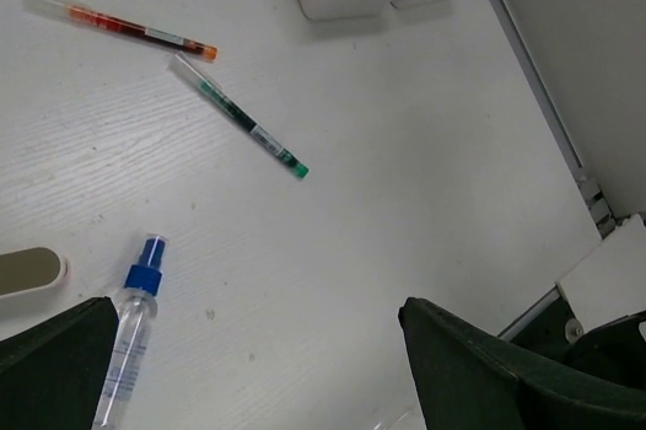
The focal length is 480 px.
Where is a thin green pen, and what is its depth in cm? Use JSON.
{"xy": [182, 66], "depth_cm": 37.8}
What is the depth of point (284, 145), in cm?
41.1
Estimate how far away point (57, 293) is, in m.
0.320
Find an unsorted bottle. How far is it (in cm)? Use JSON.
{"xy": [141, 288], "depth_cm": 32.0}
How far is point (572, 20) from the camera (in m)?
0.569
